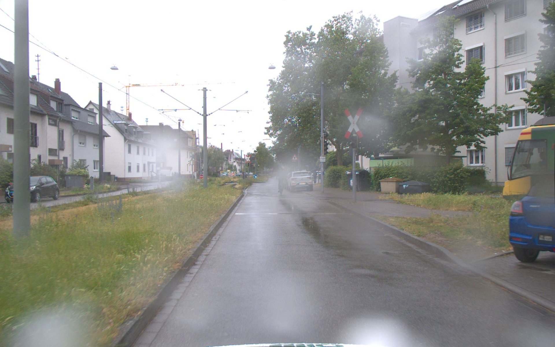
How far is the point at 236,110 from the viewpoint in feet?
111

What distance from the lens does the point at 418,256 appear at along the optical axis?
28.3 feet

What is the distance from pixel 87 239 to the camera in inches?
319

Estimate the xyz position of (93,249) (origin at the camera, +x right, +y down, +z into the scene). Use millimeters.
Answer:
(-2906, 1160, 7180)

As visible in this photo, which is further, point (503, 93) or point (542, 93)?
point (503, 93)

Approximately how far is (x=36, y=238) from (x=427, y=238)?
769 cm

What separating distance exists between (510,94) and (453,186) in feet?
46.0

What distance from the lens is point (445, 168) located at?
86.7 ft

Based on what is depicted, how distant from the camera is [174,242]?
810cm

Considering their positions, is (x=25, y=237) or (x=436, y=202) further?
(x=436, y=202)

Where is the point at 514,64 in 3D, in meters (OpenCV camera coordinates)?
(17.74, -7.69, 35.64)

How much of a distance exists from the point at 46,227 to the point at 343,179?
27730 mm

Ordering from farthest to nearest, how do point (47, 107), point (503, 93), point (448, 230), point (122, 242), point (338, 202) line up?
point (47, 107)
point (503, 93)
point (338, 202)
point (448, 230)
point (122, 242)

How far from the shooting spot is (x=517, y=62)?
3536 centimetres

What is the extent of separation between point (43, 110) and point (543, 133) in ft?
139

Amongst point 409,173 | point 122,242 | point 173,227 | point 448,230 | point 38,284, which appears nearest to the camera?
point 38,284

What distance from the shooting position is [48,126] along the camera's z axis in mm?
44663

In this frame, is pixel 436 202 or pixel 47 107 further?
pixel 47 107

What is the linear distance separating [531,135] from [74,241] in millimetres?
16162

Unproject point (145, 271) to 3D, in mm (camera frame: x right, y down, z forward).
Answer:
(-1707, 1195, 5825)

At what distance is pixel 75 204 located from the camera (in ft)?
71.5

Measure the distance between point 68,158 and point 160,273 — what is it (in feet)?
162

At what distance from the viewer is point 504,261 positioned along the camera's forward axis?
25.3 ft
